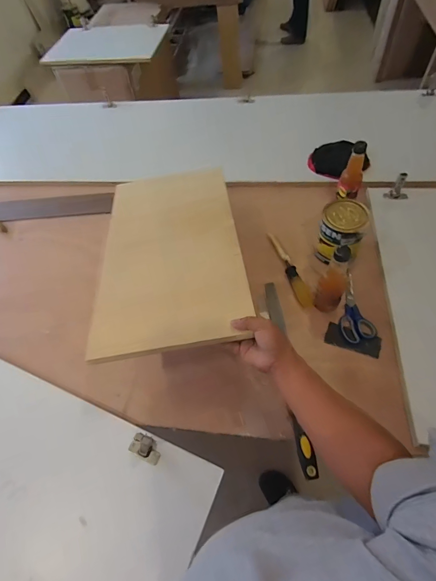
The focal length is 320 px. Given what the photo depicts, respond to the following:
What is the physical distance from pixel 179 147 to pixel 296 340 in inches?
39.87

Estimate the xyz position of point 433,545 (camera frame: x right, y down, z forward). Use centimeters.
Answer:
(13.1, 15.5, 19.6)

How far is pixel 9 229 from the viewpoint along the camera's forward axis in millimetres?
1005

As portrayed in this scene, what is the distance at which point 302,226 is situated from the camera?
0.894 m

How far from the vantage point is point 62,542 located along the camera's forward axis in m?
0.566

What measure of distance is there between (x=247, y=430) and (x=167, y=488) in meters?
0.174

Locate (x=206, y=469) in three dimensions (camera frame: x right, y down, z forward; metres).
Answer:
(-0.020, 0.316, 0.573)

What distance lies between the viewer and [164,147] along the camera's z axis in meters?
1.347

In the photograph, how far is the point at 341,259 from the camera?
0.594m

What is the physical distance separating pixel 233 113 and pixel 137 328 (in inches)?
40.71

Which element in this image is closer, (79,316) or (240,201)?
(79,316)

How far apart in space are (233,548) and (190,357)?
386 mm

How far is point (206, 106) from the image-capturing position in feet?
4.154

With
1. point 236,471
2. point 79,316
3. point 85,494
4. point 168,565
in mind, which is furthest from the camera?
point 236,471

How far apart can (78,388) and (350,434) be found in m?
0.547

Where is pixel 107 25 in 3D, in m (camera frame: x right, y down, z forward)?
(-0.714, -1.722, 2.075)

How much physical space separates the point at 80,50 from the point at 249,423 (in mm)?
2652

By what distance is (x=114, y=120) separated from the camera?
132.6cm

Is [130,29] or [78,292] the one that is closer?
[78,292]

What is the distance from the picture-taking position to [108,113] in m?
1.331

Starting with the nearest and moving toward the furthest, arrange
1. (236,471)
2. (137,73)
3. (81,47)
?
(236,471)
(137,73)
(81,47)

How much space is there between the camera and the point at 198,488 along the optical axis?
55.7 centimetres
